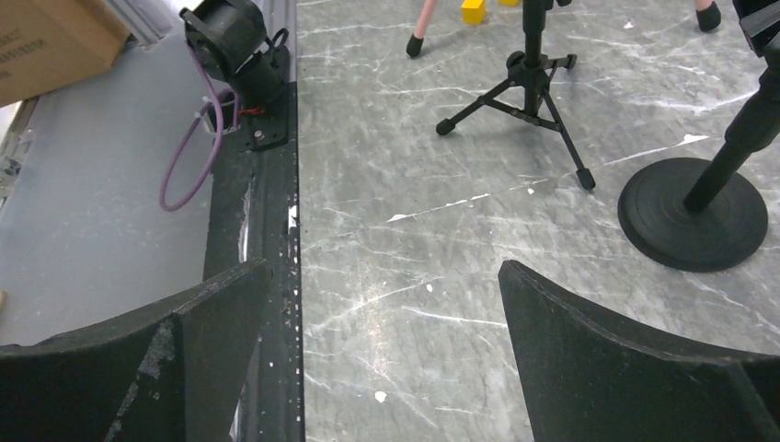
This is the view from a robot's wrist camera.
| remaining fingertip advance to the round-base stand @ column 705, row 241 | 11.6 cm |
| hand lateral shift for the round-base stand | right 26.1 cm |
